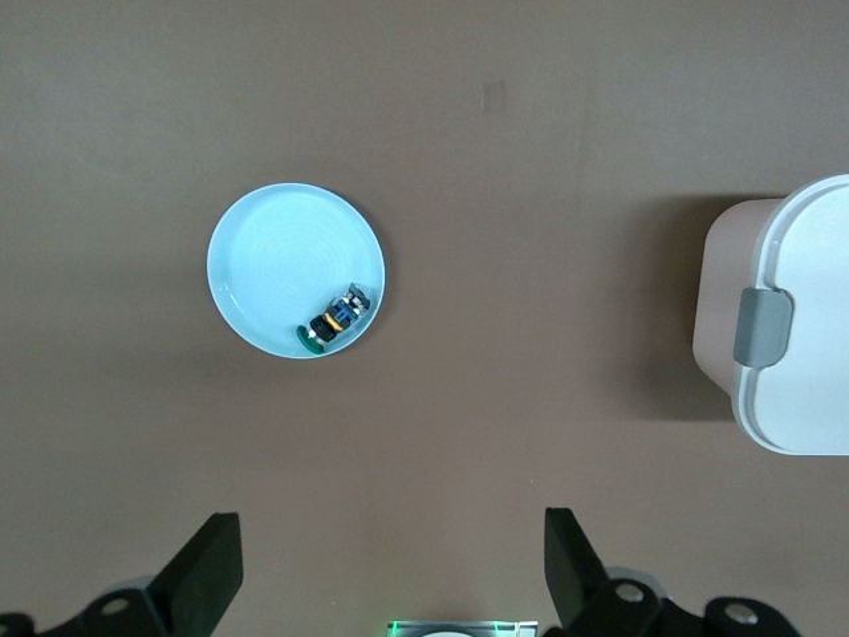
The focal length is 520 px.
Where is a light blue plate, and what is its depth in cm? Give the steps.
Location: (271, 258)
Opposite edges: (207, 271), (385, 271)
Apparent size = 385 - 207 = 178 px
True size ~ 18.8 cm
Depth = focal length * true size / apparent size = 520 * 18.8 / 178 = 54.9 cm
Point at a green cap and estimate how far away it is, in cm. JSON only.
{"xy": [338, 320], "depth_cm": 53.1}
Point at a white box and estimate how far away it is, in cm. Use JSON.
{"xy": [796, 333], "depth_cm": 41.0}
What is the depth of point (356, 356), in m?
0.579
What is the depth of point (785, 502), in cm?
62.6
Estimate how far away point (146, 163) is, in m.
0.527
